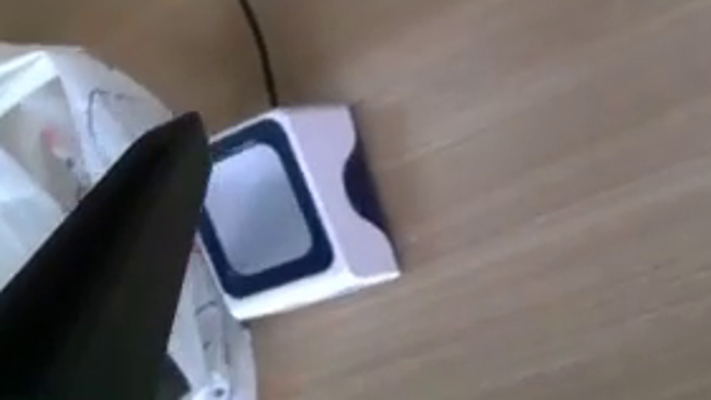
**Okay, the spot at <537, 165> versus the spot at <21, 31>: which one's closer to the camera?**
the spot at <537, 165>

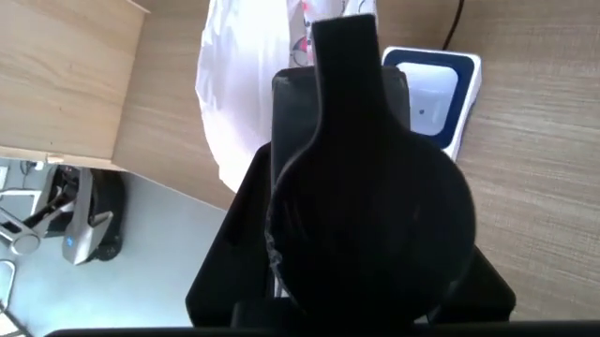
**Okay, the scanner near <433, 86> versus the bag near <242, 94>: which one's closer to the camera?**
the scanner

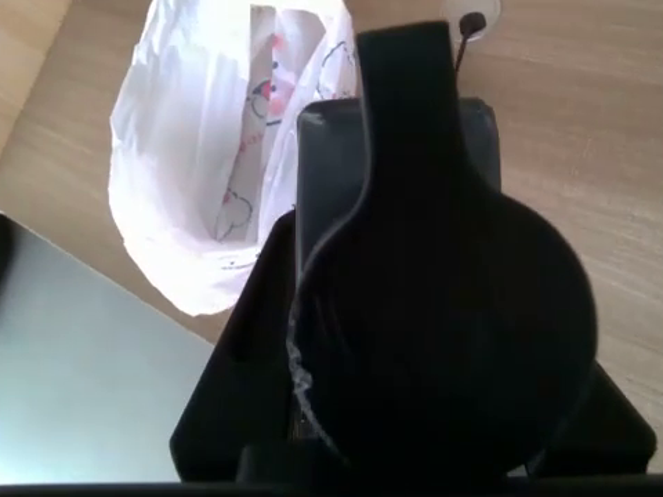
**Okay, the spot at <69, 443> versus the bag near <207, 180>: which one's closer to the camera?**
the bag near <207, 180>

